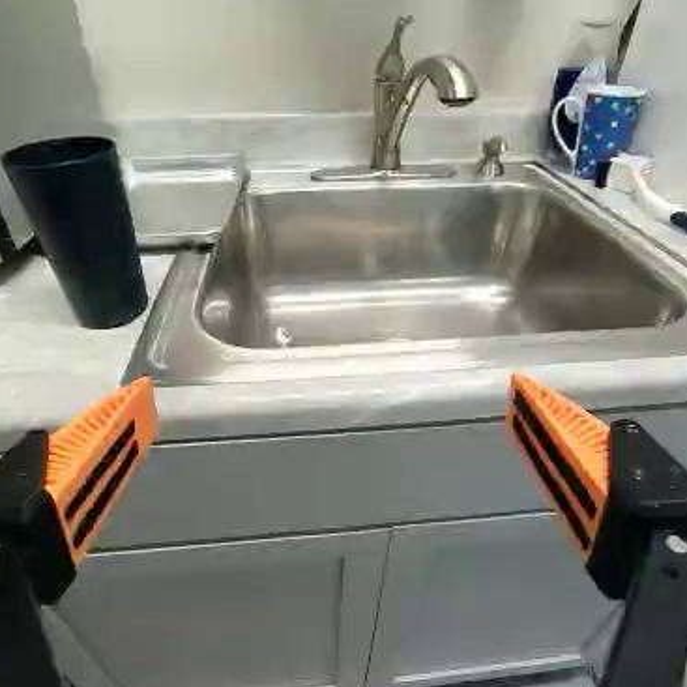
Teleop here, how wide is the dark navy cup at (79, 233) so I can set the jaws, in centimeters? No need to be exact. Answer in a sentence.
For the dark navy cup at (79, 233), the width is 8 cm.
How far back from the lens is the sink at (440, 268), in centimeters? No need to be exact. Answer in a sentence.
Relative to the camera, the sink at (440, 268) sits at a depth of 83 cm.
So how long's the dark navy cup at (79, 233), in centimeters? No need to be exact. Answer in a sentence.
Measured along its longest side, the dark navy cup at (79, 233) is about 18 cm.
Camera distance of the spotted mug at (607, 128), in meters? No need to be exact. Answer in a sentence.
Seen from the camera, the spotted mug at (607, 128) lies at a depth of 0.72 m.
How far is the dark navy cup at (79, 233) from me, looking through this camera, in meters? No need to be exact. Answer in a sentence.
Seen from the camera, the dark navy cup at (79, 233) lies at a depth of 0.38 m.
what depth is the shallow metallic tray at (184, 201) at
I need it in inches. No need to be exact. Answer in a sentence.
The shallow metallic tray at (184, 201) appears at a camera distance of 27 in.
